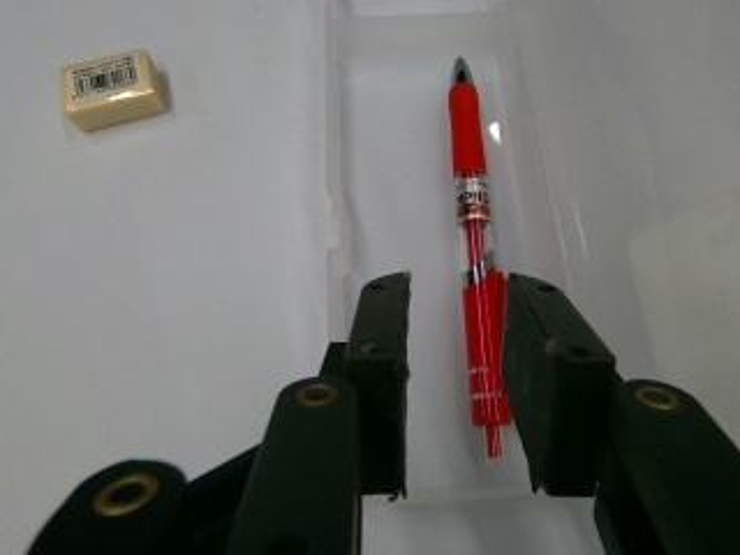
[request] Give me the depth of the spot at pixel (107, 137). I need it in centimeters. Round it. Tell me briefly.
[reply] The spot at pixel (107, 137) sits about 20 cm away.
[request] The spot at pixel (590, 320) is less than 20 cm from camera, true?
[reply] yes
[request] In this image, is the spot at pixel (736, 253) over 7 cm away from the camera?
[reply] yes
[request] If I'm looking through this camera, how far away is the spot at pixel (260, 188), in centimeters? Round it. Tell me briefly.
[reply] Roughly 19 cm.
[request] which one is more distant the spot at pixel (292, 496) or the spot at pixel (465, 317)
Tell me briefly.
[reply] That's the spot at pixel (465, 317).
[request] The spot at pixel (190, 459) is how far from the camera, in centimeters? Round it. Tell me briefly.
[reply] Roughly 16 cm.
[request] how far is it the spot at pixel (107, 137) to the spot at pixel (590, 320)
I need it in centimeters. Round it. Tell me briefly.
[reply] Looks like 19 cm.
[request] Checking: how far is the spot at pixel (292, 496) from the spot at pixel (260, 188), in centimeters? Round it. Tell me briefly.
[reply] 15 cm
